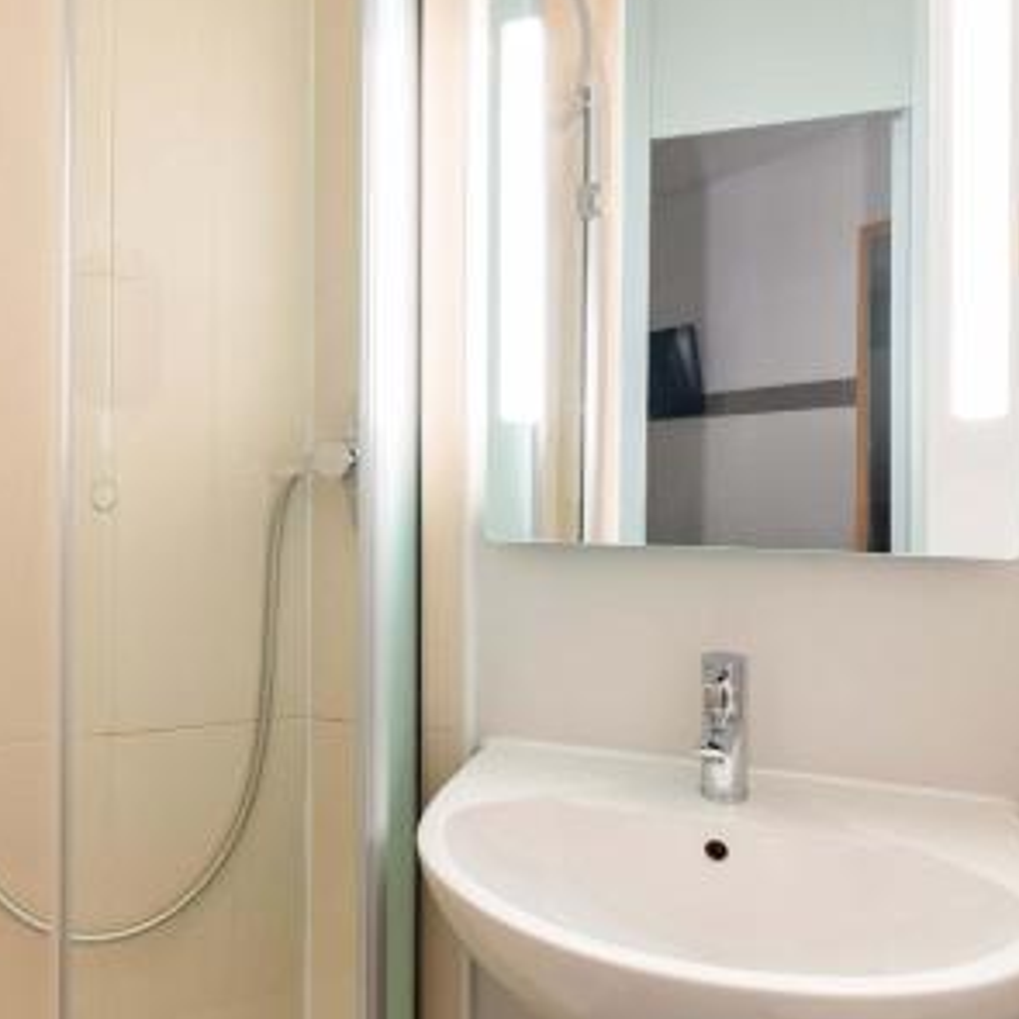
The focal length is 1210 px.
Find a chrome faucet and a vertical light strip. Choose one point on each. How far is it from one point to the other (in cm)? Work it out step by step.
Chrome faucet: pixel (723, 727), depth ≈ 106.7 cm
Vertical light strip: pixel (982, 181), depth ≈ 106.3 cm
Offset across the image ≈ 53.0 cm
Depth offset = 106.7 − 106.3 = 0.4 cm
Straight-line distance = √(offset across the image² + depth offset²) = √(53.0² + 0.4²) = 53.0 cm
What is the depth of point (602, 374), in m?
1.203
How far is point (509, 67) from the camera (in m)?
1.236
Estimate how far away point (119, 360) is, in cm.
106.4
